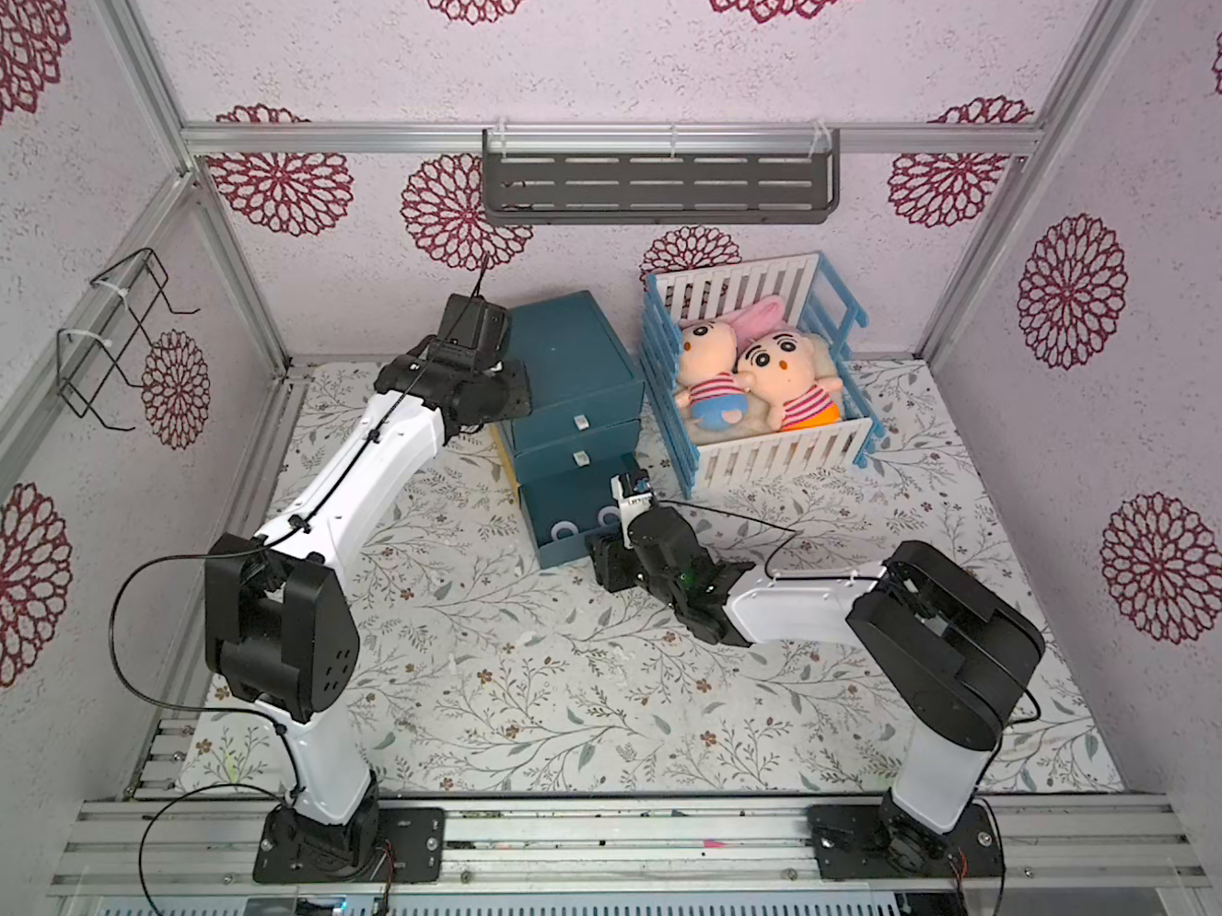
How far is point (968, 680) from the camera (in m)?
0.48
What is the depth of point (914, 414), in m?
1.16
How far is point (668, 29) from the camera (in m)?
0.86
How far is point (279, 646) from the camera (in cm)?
47.5
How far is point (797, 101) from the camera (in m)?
0.93
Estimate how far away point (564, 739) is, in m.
0.84
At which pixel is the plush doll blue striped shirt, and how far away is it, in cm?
(720, 404), 105.6 cm
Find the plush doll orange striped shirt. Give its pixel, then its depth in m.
(780, 368), 1.025 m
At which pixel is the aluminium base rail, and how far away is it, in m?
(833, 841), 0.754 m
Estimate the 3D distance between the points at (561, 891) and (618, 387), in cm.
58.1
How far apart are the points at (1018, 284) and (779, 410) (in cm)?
41.4
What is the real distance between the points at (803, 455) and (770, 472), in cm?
5.7
